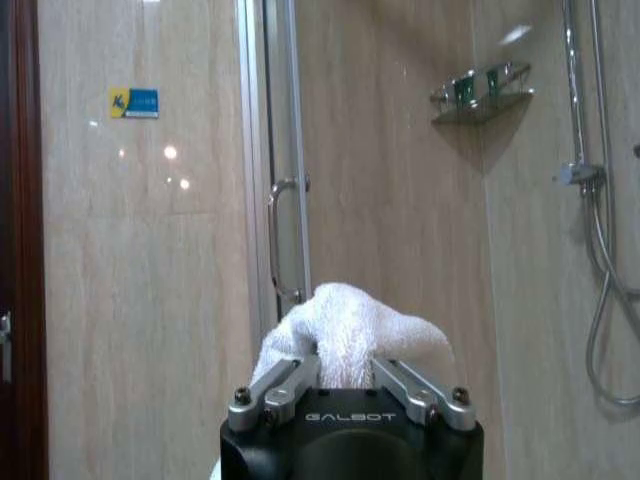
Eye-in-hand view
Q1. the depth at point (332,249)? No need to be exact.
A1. I'd say 104 centimeters.

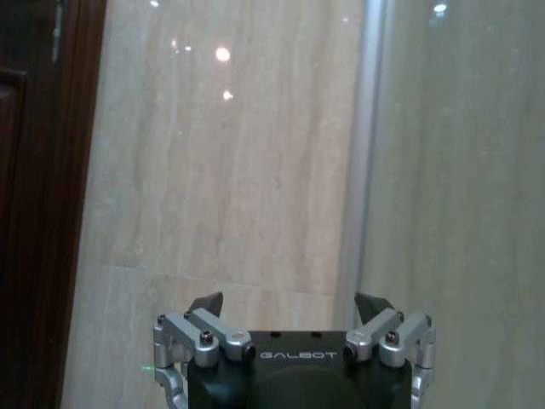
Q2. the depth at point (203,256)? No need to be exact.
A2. I'd say 53 centimeters.

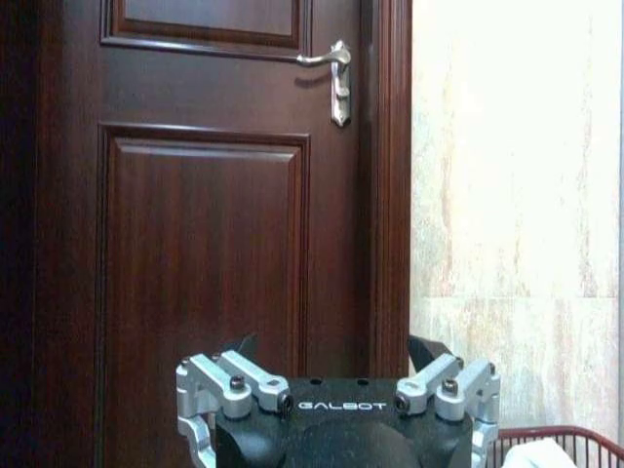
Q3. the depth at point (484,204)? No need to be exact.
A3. I'd say 66 centimeters.

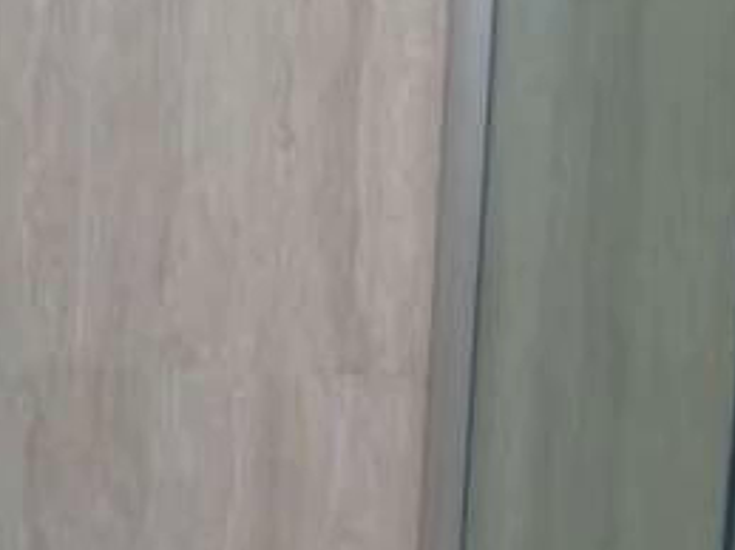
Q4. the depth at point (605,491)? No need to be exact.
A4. I'd say 63 centimeters.

